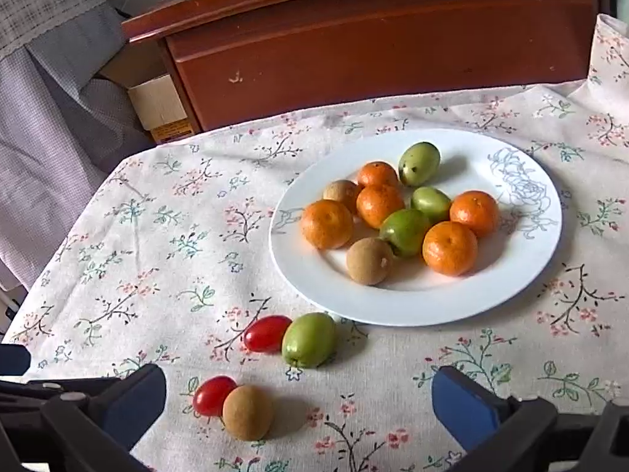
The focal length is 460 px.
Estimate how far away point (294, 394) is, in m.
0.242
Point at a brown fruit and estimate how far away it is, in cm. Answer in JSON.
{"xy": [248, 411], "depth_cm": 22.0}
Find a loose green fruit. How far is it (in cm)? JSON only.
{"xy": [309, 340], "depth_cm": 24.0}
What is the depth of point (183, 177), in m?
0.460
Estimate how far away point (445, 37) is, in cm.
37.0
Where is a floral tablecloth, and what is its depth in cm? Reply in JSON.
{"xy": [157, 280], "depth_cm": 35.0}
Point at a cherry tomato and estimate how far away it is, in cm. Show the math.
Pixel: (266, 334)
Edges: (257, 352), (272, 316)
Size in pixels = √((272 - 257)² + (352 - 316)²) = 39 px
Real size ≈ 2.3 cm
Distance from the camera = focal length × real size / size in pixels = 460 × 2.3 / 39 = 27.1 cm
